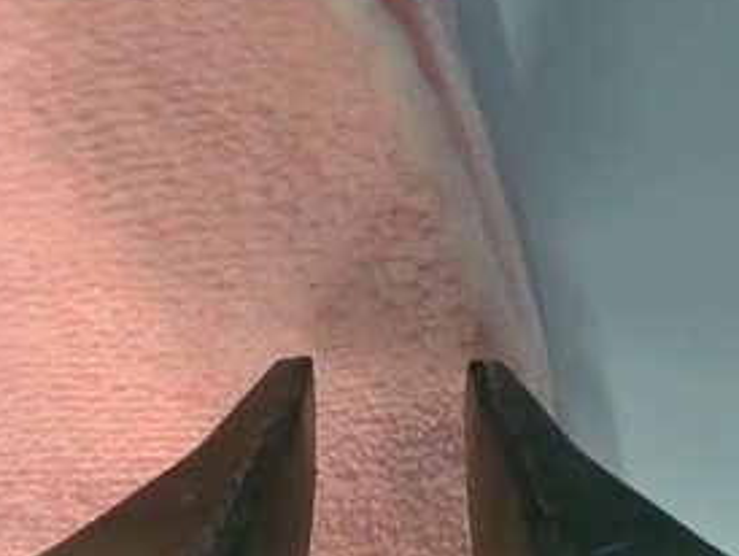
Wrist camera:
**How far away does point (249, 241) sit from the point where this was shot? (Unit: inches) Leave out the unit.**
6.7

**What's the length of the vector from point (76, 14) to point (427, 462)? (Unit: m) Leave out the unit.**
0.093

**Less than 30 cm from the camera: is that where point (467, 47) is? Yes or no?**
yes

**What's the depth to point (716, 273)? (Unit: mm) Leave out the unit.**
149

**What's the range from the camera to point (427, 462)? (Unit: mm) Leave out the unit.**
166

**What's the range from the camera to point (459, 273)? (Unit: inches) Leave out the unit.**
6.4

